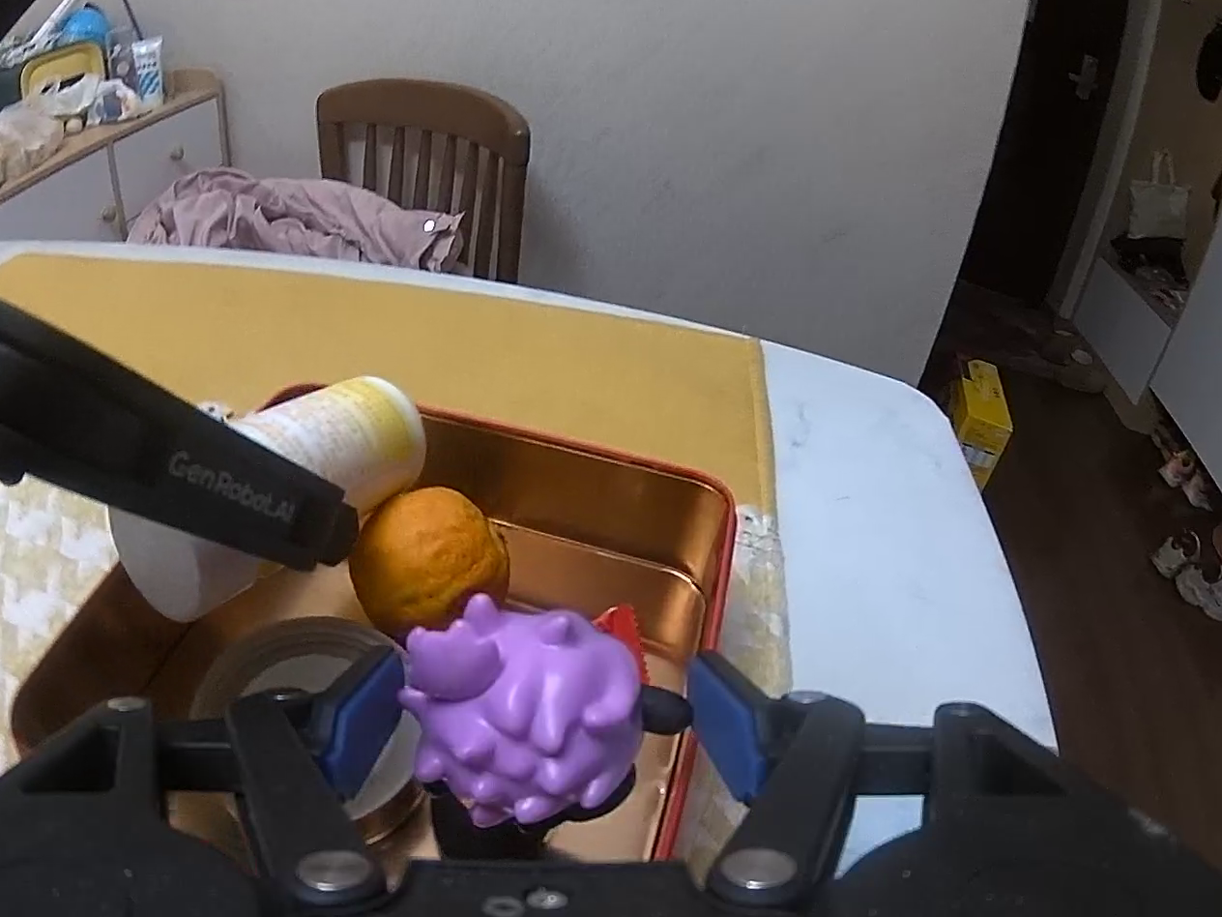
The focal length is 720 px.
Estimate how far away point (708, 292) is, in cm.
115.5
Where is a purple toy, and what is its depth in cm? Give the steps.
Location: (524, 705)
Edge pixels: (414, 715), (638, 700)
Apparent size = √((638 - 414)² + (715 - 700)²) = 225 px
Physical size ≈ 4.1 cm
Distance from the camera = focal length × physical size / apparent size = 720 × 4.1 / 225 = 13.1 cm
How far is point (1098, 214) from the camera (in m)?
1.998
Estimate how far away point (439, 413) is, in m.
0.272
